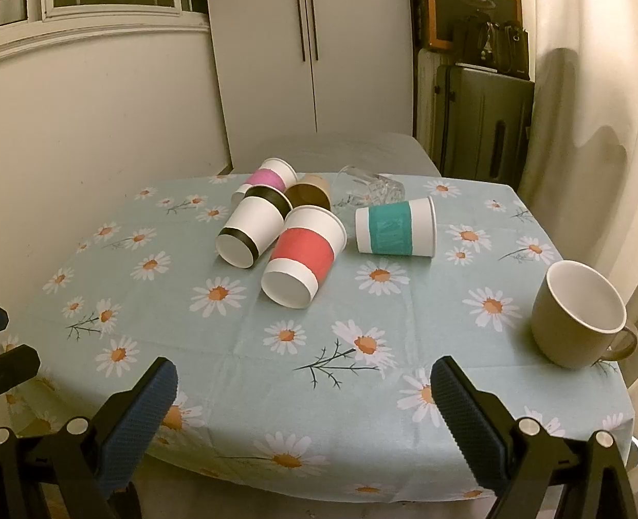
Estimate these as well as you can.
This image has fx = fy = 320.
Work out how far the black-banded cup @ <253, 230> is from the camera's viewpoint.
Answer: approx. 36.0 centimeters
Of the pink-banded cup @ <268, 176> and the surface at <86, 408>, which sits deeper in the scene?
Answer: the pink-banded cup @ <268, 176>
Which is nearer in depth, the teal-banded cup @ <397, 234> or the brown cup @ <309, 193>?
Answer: the teal-banded cup
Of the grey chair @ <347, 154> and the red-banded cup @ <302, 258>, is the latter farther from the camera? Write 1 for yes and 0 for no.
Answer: 0
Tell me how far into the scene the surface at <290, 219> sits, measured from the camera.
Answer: approx. 34.3 centimeters
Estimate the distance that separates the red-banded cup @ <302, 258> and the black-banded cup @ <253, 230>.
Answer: approx. 9.2 centimeters
